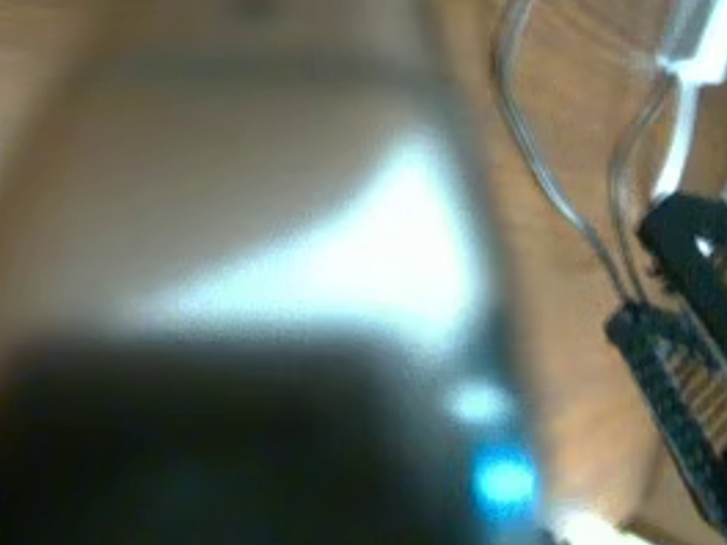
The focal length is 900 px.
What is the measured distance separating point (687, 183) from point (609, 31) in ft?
0.799

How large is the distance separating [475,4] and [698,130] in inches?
14.34

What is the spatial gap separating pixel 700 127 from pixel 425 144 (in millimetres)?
385

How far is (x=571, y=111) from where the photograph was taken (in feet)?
1.447

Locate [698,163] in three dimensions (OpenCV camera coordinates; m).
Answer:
(0.245, -0.081, 0.668)

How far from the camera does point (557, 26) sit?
39.9 centimetres

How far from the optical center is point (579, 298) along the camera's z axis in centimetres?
54.2

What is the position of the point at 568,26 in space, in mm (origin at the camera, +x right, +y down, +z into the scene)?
(93, -113, 410)

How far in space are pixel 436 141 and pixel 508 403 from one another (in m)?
0.202

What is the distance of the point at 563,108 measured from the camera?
0.433 metres

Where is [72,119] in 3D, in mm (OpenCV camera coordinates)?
(-67, -35, 201)

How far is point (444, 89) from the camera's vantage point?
33.6cm

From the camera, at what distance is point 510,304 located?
45.4 centimetres

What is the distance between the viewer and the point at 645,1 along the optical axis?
480mm

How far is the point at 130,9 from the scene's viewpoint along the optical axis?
205 mm

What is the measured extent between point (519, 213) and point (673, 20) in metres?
0.188

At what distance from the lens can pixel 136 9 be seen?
8.11 inches
